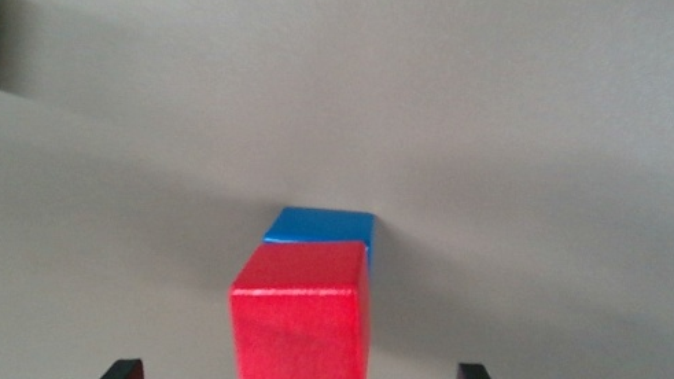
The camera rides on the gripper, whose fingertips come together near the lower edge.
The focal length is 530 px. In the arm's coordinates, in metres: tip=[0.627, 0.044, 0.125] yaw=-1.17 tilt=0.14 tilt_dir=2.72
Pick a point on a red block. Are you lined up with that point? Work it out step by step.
Red block: pixel (301, 341)
Where the gripper would land: (324, 313)
Error right in the picture ≈ -0.010 m
Error up in the picture ≈ -0.012 m
Picture right, in the arm's axes = (cos(yaw), sin(yaw)) = (cos(-1.17), sin(-1.17)) = (0.390, -0.921)
Picture up, in the arm's axes = (-sin(yaw), cos(yaw)) = (0.921, 0.390)
Move = error right * picture right + error up * picture up = -0.010 * (0.390, -0.921) + (-0.012) * (0.921, 0.390) = (-0.015, 0.005) m
Target = tip + move = (0.627, 0.044) + (-0.015, 0.005) = (0.612, 0.049) m
Length of the move = sqrt((-0.015)^2 + 0.005^2) = 0.016 m
Lined up (within 0.02 m)? 0.016 < 0.02, so yes
